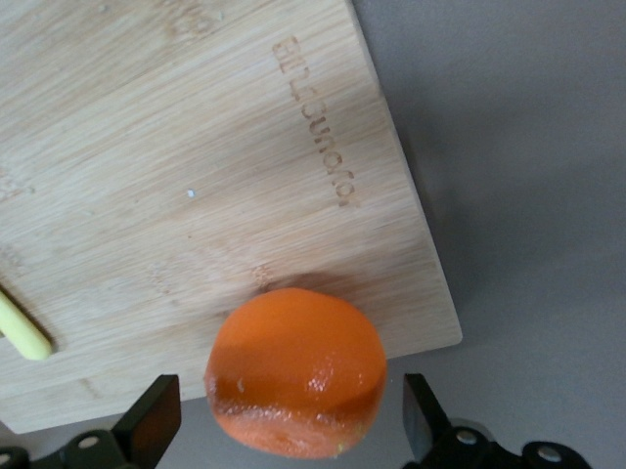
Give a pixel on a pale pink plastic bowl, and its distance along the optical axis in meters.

I can't see the pale pink plastic bowl here.

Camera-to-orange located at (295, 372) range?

roughly 0.136 metres

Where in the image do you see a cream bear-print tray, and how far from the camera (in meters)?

This image doesn't seem to have a cream bear-print tray in it.

